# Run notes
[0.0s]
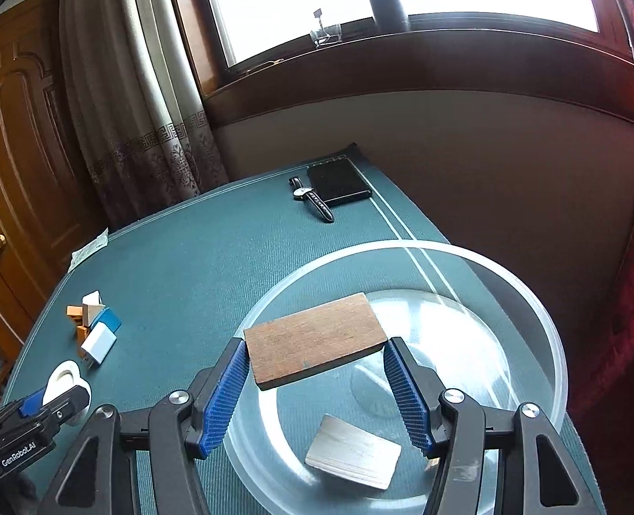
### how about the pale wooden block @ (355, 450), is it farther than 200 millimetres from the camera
no

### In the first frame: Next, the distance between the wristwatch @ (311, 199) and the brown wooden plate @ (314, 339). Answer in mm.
289 millimetres

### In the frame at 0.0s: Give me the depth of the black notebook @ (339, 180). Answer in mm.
428 millimetres

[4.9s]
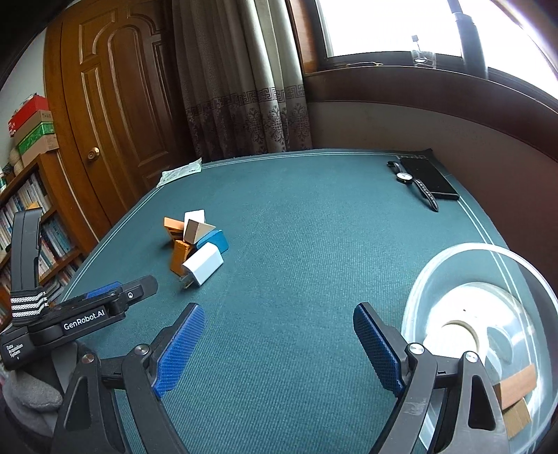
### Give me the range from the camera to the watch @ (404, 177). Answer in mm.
334 millimetres

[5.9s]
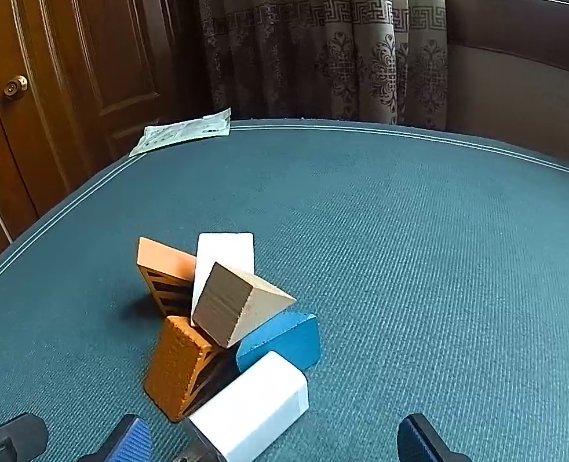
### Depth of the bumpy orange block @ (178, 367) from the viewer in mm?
142 millimetres

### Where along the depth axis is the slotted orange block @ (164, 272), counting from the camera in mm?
182 millimetres

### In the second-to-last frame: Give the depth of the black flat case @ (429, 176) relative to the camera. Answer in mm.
322 millimetres

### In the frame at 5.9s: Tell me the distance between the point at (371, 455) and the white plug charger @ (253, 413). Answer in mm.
52 millimetres

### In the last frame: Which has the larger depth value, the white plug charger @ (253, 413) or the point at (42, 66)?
the point at (42, 66)

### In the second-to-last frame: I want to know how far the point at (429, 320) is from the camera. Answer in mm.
151 millimetres

